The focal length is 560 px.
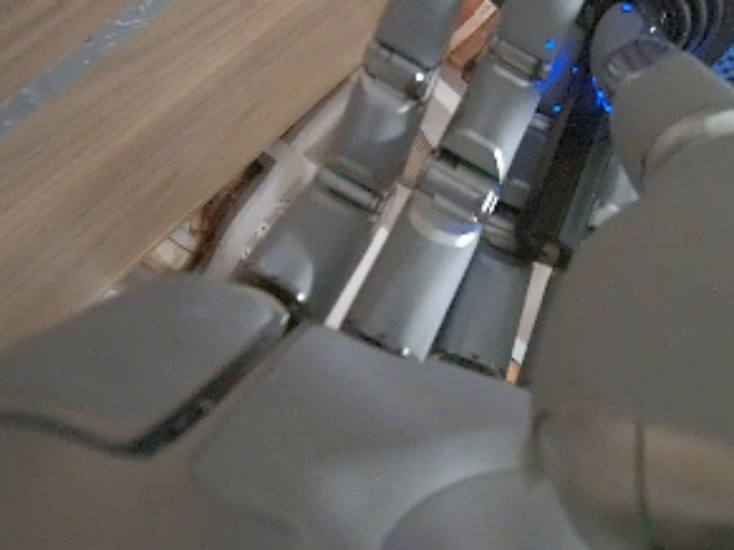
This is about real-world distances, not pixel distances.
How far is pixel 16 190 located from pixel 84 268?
5.34 inches

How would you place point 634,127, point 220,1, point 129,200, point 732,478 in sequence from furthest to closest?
1. point 129,200
2. point 220,1
3. point 634,127
4. point 732,478

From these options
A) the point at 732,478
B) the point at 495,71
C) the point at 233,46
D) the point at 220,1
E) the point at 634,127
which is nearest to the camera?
the point at 732,478

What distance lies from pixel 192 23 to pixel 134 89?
0.050 meters

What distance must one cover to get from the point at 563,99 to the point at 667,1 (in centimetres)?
3.5

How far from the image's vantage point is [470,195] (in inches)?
4.33

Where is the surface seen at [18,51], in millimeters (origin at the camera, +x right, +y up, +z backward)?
(-149, 94, -294)

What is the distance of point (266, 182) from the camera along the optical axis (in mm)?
580

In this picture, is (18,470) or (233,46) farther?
(233,46)

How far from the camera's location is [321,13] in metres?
0.455

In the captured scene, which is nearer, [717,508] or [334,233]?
[717,508]

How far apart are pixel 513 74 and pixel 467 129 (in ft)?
0.046

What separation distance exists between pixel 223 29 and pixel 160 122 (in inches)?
2.94

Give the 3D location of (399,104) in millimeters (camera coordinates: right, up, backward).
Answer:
(7, 32, -114)

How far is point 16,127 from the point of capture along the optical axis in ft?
1.084

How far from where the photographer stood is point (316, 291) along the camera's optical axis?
0.356 ft

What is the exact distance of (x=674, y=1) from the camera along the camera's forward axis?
11.9 centimetres

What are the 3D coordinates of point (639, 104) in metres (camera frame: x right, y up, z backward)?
(0.046, 0.027, -0.087)

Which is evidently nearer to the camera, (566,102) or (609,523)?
(609,523)

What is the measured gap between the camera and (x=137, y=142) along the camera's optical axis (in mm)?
417

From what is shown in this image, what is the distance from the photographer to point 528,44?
0.105m

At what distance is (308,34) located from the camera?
0.464 metres

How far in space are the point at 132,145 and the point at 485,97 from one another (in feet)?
1.155
